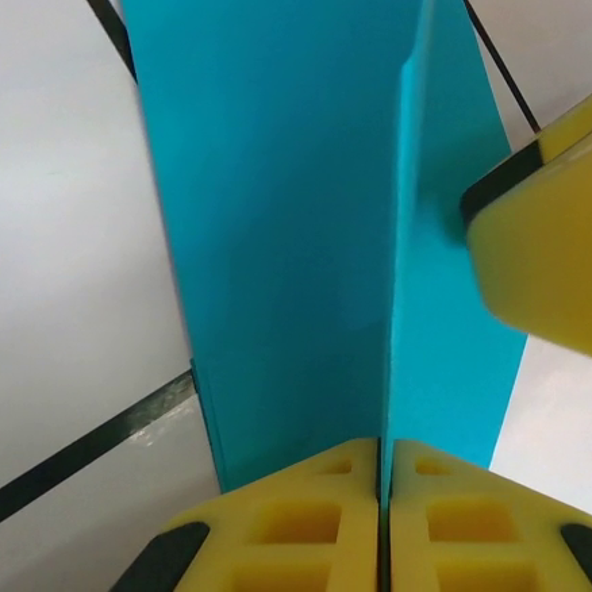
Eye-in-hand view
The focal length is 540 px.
Q: what correction lines the end effector up with the part-folded teal sheet at x=272, y=173? horizontal and vertical
(1) left by 0.023 metres / down by 0.042 metres
(2) left by 0.023 metres / up by 0.042 metres
(3) right by 0.023 metres / up by 0.042 metres
(4) right by 0.023 metres / down by 0.042 metres
A: 2
Q: Given the gripper's current pointing direction, how far ahead of the fingertips is the part-folded teal sheet at x=272, y=173?
(1) 0.036 metres
(2) 0.008 metres
(3) 0.017 metres
(4) 0.004 metres
A: 1
